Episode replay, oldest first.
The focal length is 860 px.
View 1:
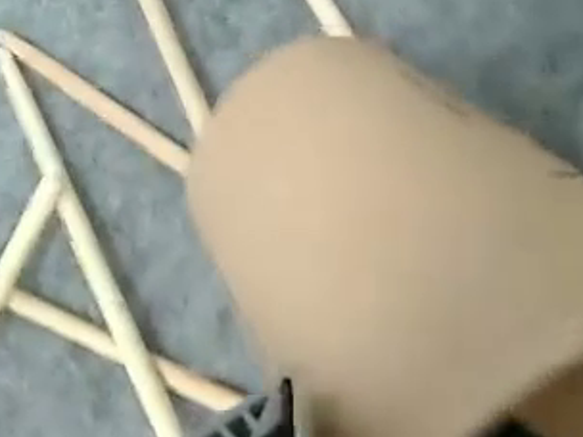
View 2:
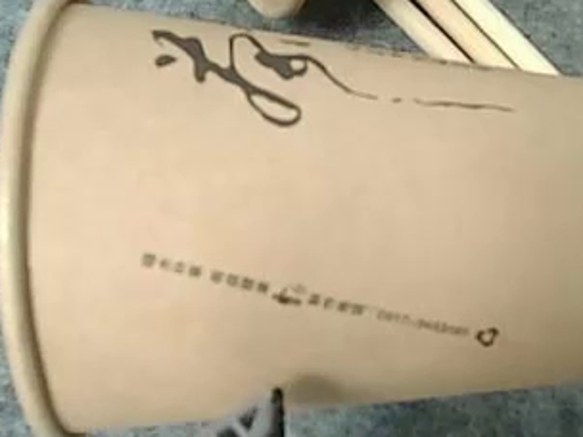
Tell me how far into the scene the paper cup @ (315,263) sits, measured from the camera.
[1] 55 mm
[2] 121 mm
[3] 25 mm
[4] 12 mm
2
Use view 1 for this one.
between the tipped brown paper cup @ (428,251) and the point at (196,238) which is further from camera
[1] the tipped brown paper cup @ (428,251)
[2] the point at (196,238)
2
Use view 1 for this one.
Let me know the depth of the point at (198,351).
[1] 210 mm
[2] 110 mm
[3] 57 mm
1
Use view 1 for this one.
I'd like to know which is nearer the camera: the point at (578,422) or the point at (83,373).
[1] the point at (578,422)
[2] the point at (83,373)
1
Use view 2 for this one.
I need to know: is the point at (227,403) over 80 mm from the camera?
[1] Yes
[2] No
1
